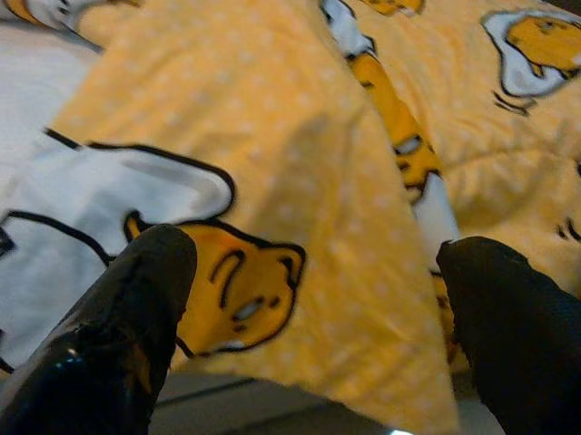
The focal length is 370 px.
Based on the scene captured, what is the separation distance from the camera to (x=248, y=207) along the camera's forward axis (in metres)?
0.272

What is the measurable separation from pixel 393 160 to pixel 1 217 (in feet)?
0.937

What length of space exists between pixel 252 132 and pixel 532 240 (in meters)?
0.297

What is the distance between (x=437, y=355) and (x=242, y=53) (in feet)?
0.951

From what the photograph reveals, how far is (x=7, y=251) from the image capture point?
25.8 centimetres

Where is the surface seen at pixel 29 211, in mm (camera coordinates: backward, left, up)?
(-264, 189, 2)

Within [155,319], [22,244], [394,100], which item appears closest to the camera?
[155,319]

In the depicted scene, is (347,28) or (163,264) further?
(347,28)

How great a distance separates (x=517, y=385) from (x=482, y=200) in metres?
0.311

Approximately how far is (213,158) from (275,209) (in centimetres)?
6.2

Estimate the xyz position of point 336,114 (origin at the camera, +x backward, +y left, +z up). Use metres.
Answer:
(-0.263, -0.033, 0.072)

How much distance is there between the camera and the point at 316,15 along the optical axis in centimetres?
31.0

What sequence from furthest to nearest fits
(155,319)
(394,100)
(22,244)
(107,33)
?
(107,33) > (394,100) > (22,244) > (155,319)

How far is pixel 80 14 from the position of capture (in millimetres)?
393

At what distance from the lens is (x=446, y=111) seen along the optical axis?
0.363 metres

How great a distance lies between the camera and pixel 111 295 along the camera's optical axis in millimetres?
65

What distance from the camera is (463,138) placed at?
0.346 meters

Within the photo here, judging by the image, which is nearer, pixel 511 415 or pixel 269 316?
pixel 511 415

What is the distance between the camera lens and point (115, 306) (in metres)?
0.063

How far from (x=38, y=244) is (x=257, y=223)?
0.519 feet

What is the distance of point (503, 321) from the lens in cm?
7.5

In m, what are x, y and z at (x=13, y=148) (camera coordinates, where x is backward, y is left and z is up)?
(-0.310, 0.235, 0.056)

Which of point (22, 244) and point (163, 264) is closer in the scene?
point (163, 264)
